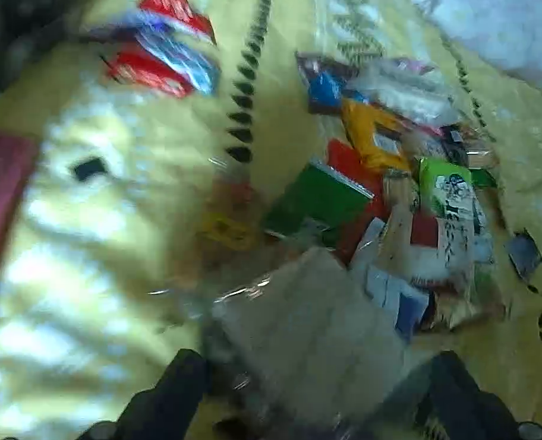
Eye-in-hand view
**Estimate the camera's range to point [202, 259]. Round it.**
Approximately 19 cm

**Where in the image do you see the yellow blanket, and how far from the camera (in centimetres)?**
[91, 269], 17 cm

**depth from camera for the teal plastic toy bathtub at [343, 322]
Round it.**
I can't answer that: there isn't a teal plastic toy bathtub in the photo.

